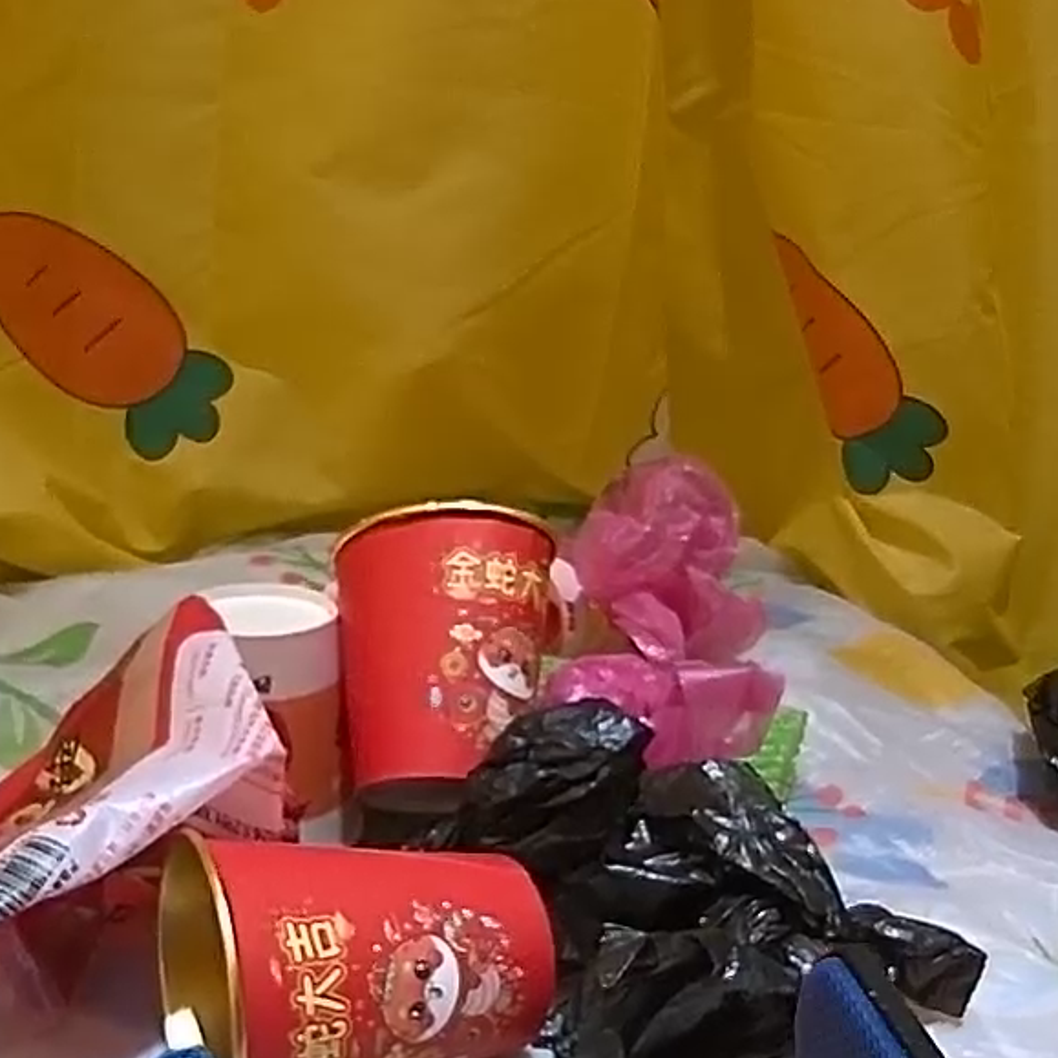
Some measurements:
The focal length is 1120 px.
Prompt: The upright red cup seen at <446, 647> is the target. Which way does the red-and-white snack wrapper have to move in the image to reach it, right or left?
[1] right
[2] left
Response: [1]

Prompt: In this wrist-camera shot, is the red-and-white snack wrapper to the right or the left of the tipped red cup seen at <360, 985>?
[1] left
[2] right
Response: [1]

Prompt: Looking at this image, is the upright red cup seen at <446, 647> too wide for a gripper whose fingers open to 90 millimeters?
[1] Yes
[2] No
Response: [2]

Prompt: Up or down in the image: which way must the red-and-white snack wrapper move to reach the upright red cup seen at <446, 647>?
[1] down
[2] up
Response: [2]

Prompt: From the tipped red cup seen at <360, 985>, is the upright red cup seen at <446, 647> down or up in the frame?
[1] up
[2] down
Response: [1]

